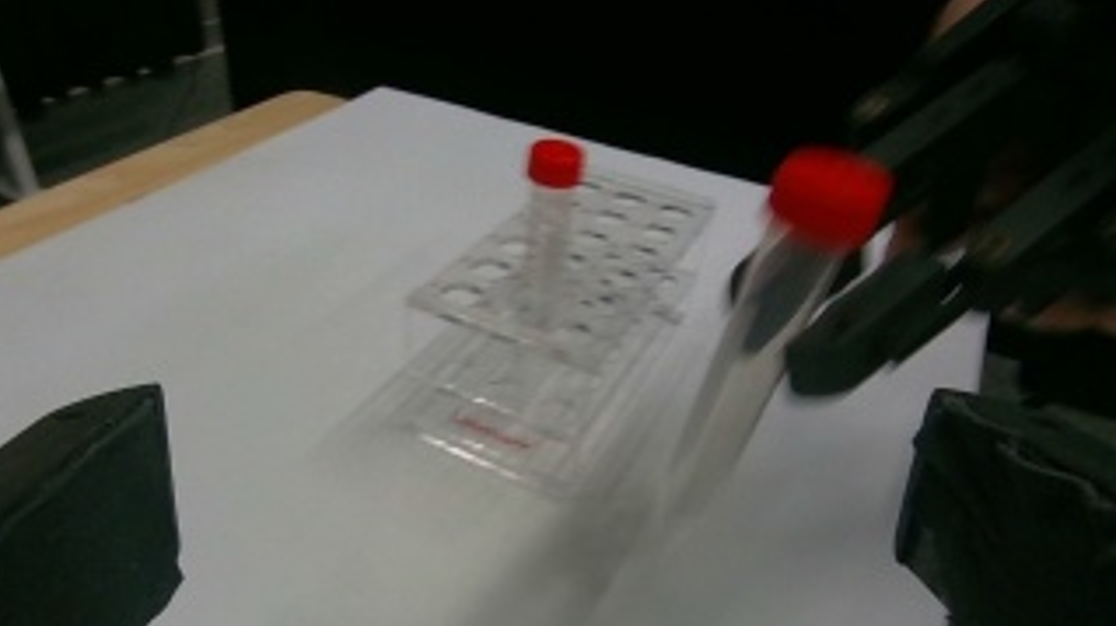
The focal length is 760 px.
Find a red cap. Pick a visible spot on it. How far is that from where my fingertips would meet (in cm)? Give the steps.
Where the fingertips would meet: at (529, 439), depth ≈ 11.4 cm
Red cap: at (834, 187), depth ≈ 14.2 cm
Ahead = object depth - fingertip depth = 14.2 - 11.4 = 2.8 cm
Right of the fingertips ≈ 6.0 cm
Down from the fingertips ≈ -4.6 cm
Total distance = √(ahead² + right² + down²) = √(2.8² + 6.0² + (-4.6)²) = 8.1 cm
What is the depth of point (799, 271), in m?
0.152
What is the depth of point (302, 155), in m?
0.565
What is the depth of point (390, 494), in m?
0.314
